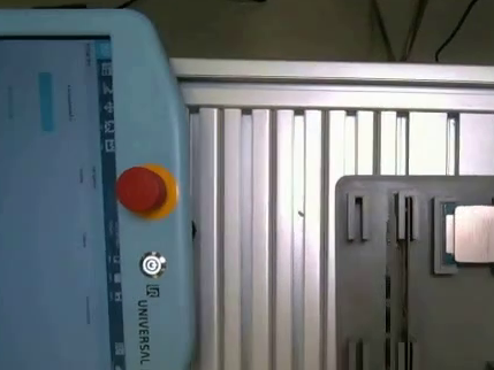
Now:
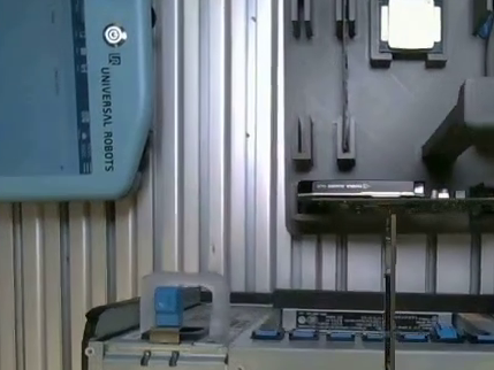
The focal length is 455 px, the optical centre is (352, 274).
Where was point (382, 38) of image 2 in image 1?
[447, 250]
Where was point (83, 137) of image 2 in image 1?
out of view
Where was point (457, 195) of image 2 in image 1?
out of view
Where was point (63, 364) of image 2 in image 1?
out of view
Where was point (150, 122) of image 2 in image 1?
[191, 353]
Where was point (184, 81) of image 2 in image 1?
[225, 287]
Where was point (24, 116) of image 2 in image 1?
[52, 348]
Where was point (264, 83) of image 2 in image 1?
[313, 288]
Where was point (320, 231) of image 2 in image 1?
out of view
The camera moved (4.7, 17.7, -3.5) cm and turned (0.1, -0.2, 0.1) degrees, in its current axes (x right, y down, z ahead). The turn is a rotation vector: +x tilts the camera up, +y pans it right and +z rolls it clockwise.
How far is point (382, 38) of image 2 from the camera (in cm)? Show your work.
Match in image 1: (447, 250)
Lens distortion: small
Corrected for the turn = (447, 250) rotated by (-0.1, 0.2, -0.1) degrees = (449, 251)
Disparity in y = 251 - 38 = 213 px
Pixels from centre = 251 - 274 = -23 px
Depth = (focal length * move down - pixels from centre * move ahead) / disparity = (455 * 17.7 - (-23) * (-3.5)) / 213 = (8053.5 - 80.5) / 213 = 7973 / 213 = 37.4 cm
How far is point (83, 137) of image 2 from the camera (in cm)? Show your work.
Match in image 1: out of view, so can't triangulate
Depth ≈ 35.1 cm
